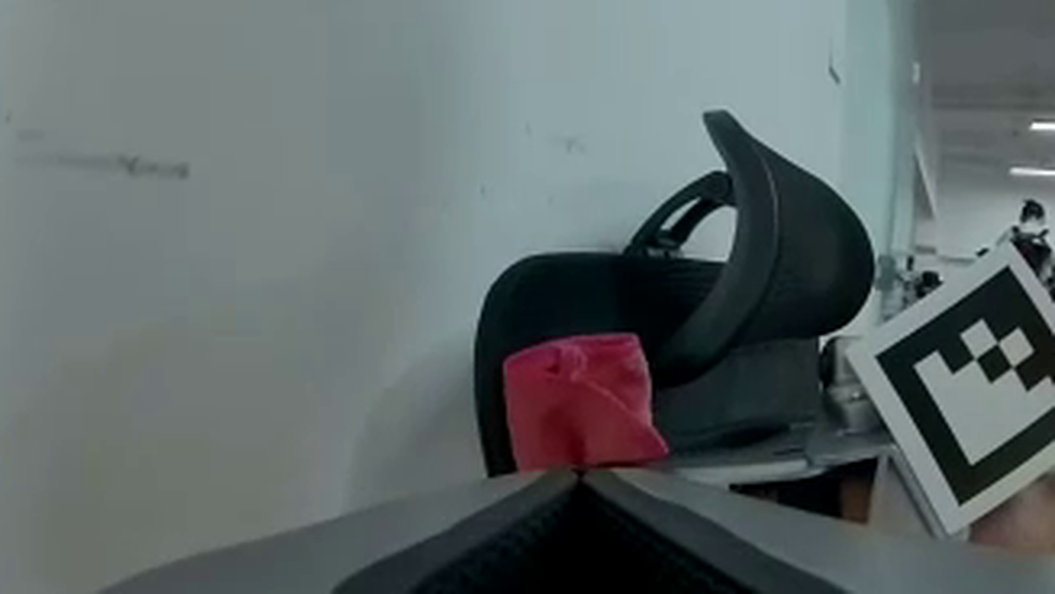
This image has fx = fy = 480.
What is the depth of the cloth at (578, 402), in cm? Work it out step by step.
Real size ≈ 6.0 cm
Opposite edges: (508, 409), (649, 397)
Size in pixels = sqrt((649 - 508)^2 + (409 - 397)^2) = 142 px
Distance from the camera = focal length * real size / size in pixels = 480 * 6.0 / 142 = 20.3 cm
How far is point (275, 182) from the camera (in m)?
0.221
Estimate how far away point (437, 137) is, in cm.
28.9
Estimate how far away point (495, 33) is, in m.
0.316
